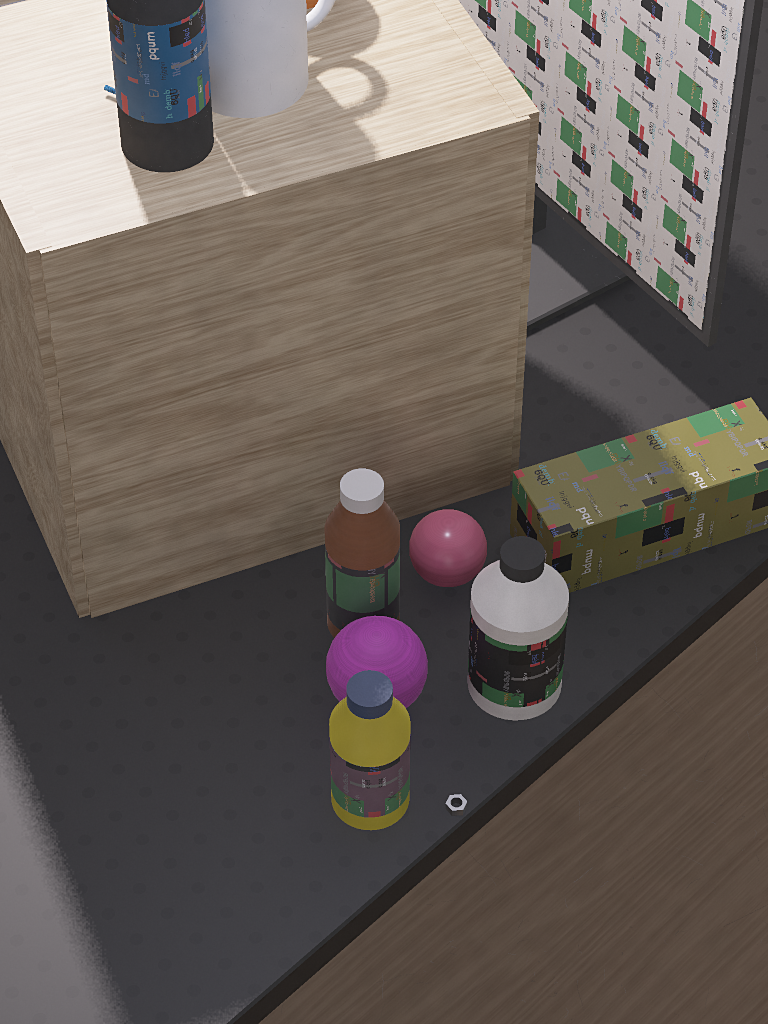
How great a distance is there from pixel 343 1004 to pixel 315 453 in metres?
0.885

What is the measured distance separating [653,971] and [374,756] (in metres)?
0.980

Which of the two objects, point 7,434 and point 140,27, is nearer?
point 140,27

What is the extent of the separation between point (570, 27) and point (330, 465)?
37.1cm

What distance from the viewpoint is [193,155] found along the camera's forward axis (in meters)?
1.583

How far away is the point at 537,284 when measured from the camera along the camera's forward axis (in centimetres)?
201.9

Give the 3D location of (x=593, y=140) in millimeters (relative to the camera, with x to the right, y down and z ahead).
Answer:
(158, -280, 1874)

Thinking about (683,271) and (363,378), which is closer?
(363,378)

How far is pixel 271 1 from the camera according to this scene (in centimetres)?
155.8

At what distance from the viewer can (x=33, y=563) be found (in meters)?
1.833

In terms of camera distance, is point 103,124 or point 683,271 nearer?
point 103,124

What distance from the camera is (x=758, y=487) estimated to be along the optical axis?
181.3 cm

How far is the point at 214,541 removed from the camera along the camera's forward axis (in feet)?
5.883

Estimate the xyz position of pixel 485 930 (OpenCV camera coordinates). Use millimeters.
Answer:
(103, 427, 2534)

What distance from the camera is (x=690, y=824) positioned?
2.621m

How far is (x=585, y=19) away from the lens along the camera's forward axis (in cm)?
181.0

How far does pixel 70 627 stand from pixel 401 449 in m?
0.271
